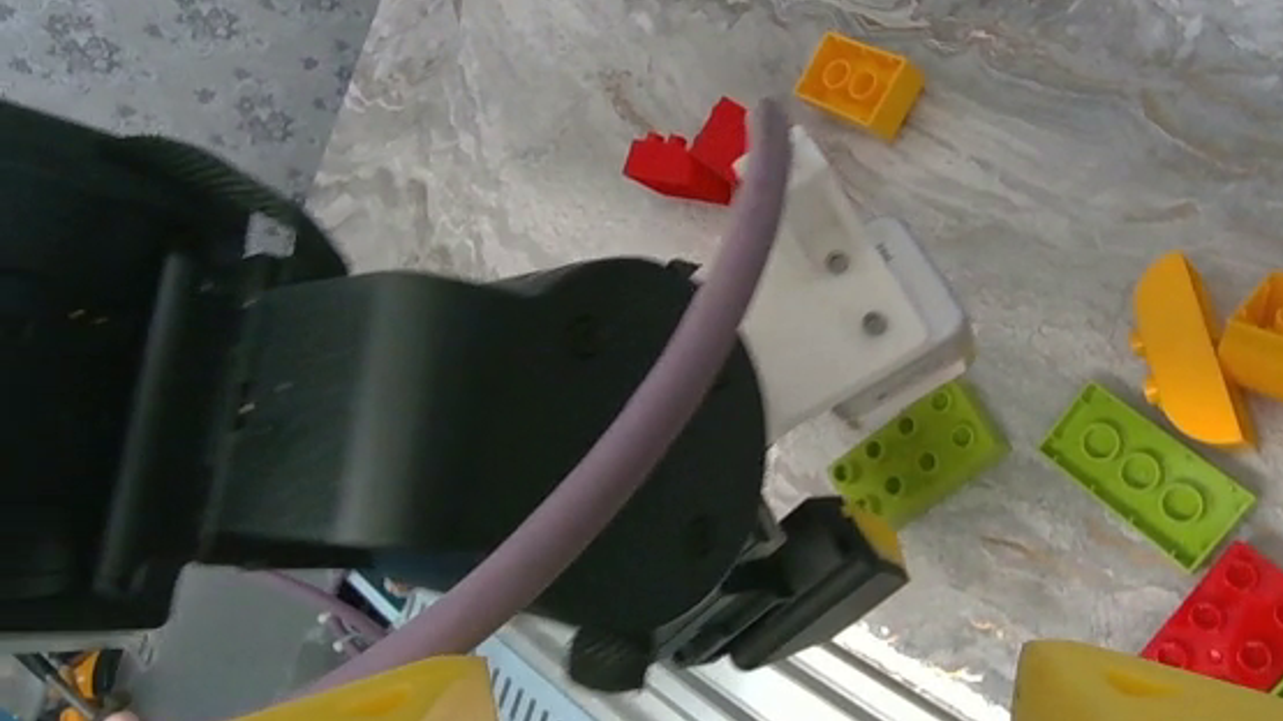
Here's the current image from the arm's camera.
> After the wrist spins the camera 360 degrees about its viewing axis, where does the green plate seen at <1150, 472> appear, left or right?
right
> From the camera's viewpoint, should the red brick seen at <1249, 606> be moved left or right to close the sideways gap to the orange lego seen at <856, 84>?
left
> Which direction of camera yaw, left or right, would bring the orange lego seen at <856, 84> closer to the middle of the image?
right
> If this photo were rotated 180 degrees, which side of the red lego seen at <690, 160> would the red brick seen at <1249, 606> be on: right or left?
left
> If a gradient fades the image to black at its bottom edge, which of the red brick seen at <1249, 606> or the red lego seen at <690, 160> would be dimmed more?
the red brick
